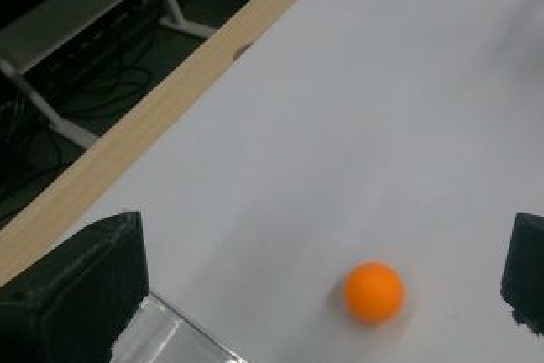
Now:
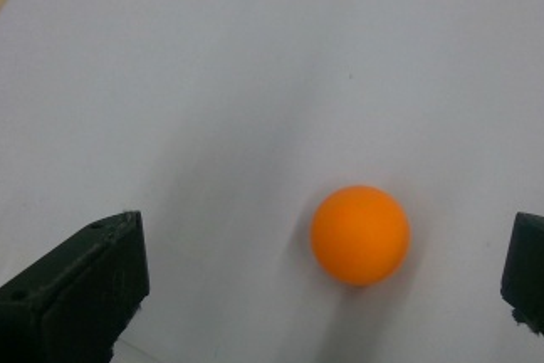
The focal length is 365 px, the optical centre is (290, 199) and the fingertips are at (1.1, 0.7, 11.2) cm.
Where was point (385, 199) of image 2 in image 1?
[389, 269]
